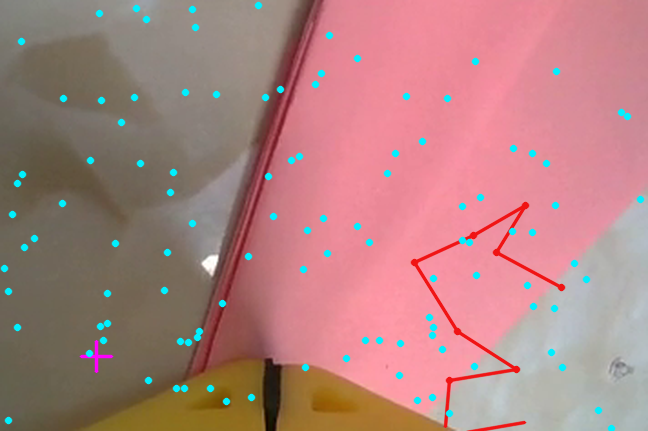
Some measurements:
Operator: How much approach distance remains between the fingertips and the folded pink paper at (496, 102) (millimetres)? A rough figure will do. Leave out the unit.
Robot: 33
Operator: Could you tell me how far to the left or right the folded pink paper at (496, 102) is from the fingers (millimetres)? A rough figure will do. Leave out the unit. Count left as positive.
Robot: -35
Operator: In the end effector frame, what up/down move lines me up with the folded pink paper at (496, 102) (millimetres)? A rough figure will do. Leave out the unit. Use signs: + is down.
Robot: -29
